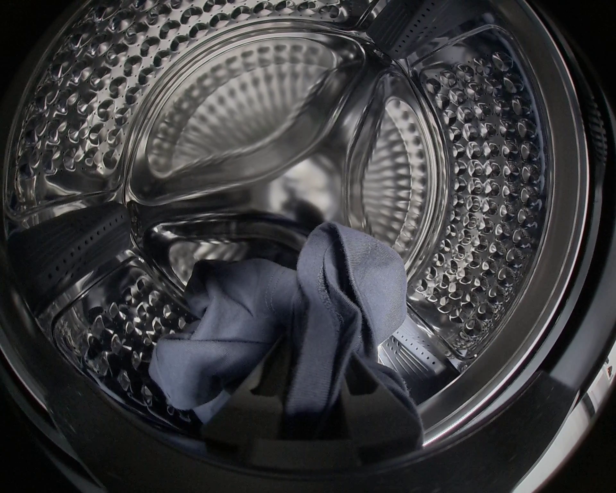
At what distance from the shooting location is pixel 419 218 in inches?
10.85

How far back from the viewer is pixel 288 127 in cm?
15.7

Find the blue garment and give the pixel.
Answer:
(334,289)

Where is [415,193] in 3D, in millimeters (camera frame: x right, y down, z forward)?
(197, -96, 262)

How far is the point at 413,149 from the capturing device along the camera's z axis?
23.1cm

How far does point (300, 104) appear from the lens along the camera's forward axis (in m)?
0.155

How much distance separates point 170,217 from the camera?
0.602ft

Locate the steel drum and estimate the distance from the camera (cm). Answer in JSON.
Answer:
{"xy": [257, 128], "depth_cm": 15.8}

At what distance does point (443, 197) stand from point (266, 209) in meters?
0.294

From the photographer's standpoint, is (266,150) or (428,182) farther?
(428,182)

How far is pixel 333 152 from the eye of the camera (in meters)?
0.168

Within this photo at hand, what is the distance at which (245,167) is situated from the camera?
166 mm

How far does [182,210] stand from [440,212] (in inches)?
16.01

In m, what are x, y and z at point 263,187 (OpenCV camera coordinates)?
(-0.050, -0.066, 0.178)

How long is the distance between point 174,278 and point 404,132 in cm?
43.1

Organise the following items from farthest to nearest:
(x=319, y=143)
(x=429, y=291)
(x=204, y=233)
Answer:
(x=429, y=291)
(x=204, y=233)
(x=319, y=143)

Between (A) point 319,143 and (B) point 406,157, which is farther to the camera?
(B) point 406,157

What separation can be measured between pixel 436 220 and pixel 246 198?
0.315 m

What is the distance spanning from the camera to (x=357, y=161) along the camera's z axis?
0.179 m
